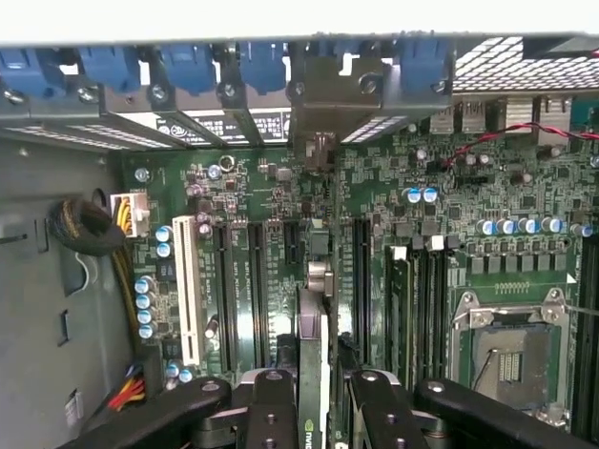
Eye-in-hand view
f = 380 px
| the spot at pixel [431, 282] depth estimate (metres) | 0.228 |
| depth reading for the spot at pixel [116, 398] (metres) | 0.185 |
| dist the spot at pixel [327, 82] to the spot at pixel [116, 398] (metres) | 0.180 |
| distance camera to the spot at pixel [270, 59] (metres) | 0.095 |
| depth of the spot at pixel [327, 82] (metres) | 0.108 |
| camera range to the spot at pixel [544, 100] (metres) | 0.190 |
